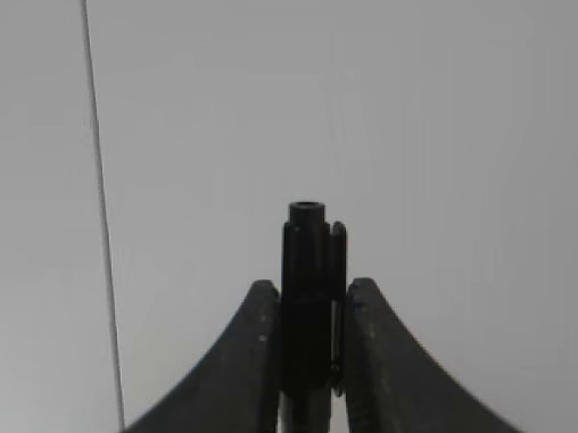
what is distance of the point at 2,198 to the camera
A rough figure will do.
~44cm

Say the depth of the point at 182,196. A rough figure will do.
~36cm

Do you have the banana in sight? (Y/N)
N

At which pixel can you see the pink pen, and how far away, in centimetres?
I can't see the pink pen here.

